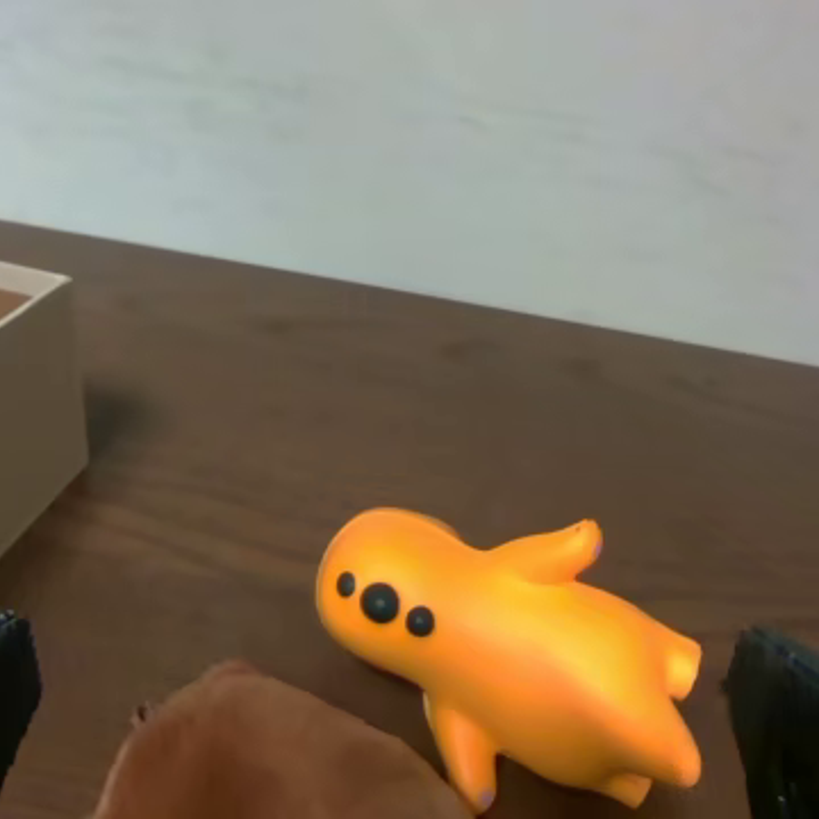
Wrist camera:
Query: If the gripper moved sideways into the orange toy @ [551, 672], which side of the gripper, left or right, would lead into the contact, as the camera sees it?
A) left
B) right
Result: B
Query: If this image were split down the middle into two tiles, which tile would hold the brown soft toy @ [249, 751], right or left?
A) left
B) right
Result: A
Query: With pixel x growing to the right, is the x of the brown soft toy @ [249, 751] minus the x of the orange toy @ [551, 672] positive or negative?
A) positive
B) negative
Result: B
